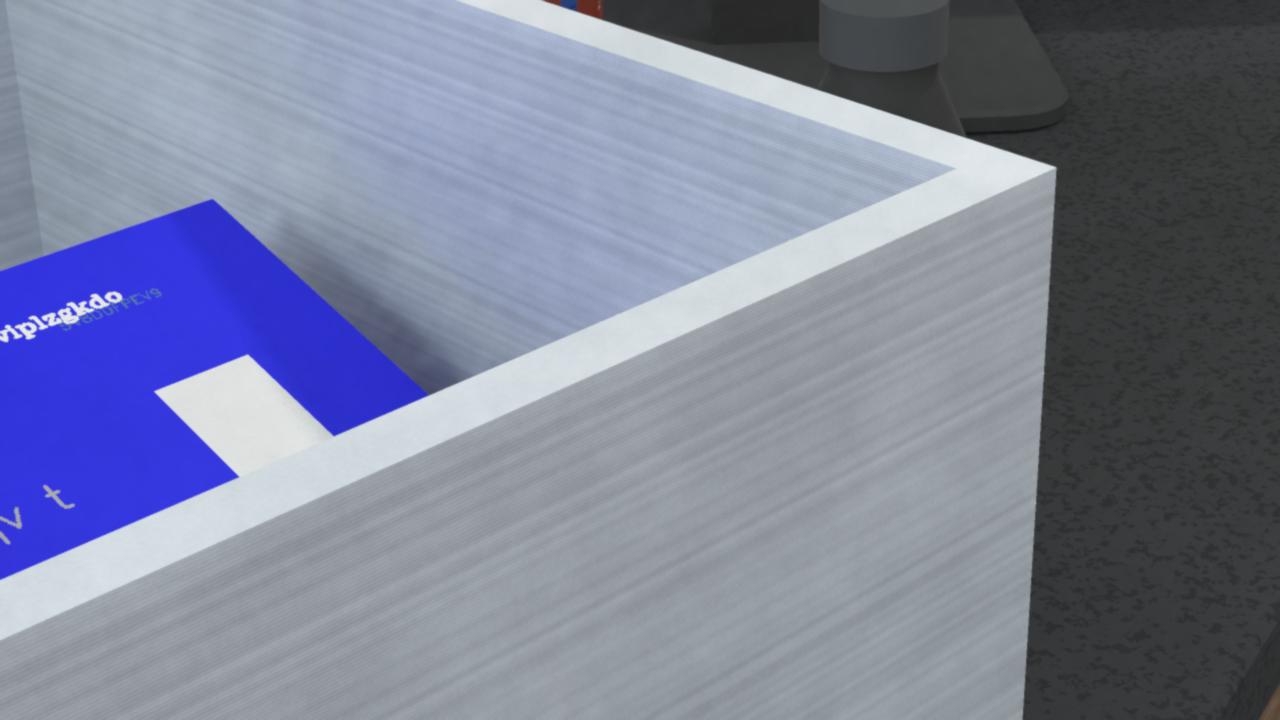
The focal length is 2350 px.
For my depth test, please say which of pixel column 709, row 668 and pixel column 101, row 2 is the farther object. Pixel column 101, row 2.
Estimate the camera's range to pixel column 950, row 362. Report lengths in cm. 44.8 centimetres.
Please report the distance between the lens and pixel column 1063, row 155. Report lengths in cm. 90.6 centimetres.
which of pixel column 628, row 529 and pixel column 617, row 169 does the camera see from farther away Pixel column 617, row 169.
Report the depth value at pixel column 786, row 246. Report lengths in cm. 42.2 centimetres.
